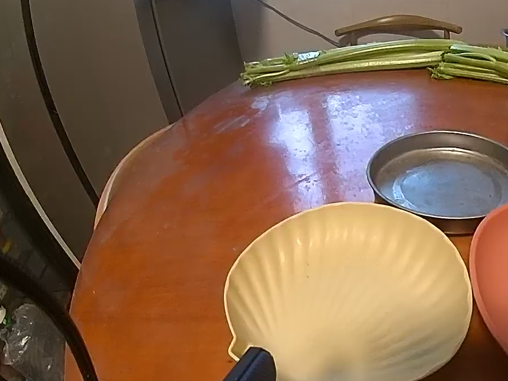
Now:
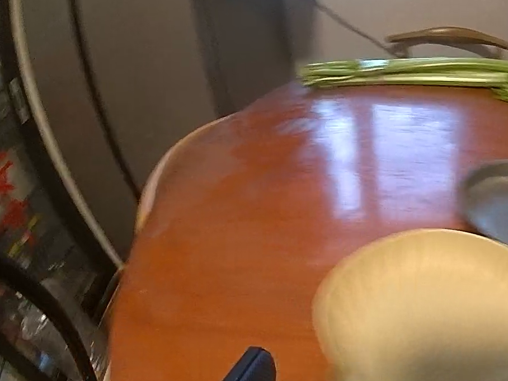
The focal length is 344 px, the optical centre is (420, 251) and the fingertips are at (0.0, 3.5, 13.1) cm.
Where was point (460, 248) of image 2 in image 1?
[363, 218]
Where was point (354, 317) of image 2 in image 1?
[259, 294]
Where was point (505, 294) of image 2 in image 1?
[410, 259]
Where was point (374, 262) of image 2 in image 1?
[279, 238]
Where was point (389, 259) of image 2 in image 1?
[293, 235]
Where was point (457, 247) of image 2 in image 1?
[361, 217]
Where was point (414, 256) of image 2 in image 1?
[318, 230]
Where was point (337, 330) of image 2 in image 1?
[243, 310]
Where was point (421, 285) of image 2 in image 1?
[325, 258]
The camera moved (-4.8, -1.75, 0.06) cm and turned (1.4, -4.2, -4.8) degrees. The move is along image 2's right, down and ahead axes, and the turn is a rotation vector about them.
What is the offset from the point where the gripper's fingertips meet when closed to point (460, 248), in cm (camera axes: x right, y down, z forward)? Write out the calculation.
In image 1: (363, 218)
Lens distortion: small
Corrected for the turn = (363, 218) rotated by (-1.4, 4.2, 4.8) degrees = (391, 223)
Parallax in x = 391 - 460 = -69 px
Pixels from centre = 391 - 420 = -29 px
Depth = (focal length · move right - pixels from centre · move ahead) / parallax = (344 · (-4.8) - (-29) · 0.06) / (-69) = (-1651.2 - (-1.74)) / (-69) = -1649.46 / (-69) = 23.9 cm
Right of the camera = (x - centre x) · depth / focal length = (460 - 420) · 23.9 / 344 = 2.8 cm
Down from the camera = (y - centre y) · depth / focal length = (248 - 251) · 23.9 / 344 = -0.2 cm
Offset = (right, down, depth) - fingertips = (2.8, -0.2, 23.9) - (0.0, 3.5, 13.1) = (2.8, -3.7, 10.8) cm
Would closing now pinch that exact spot? no
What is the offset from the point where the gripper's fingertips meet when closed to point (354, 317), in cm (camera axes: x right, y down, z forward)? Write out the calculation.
In image 1: (259, 294)
Lens distortion: too large to triangulate
Depth by eye ≈ 21.1 cm
Right of the camera ≈ -4.2 cm
Down from the camera ≈ 4.1 cm
Offset = (right, down, depth) - fingertips = (-4.2, 4.1, 21.1) - (0.0, 3.5, 13.1) = (-4.2, 0.6, 8.0) cm
Would closing now pinch that exact spot? no
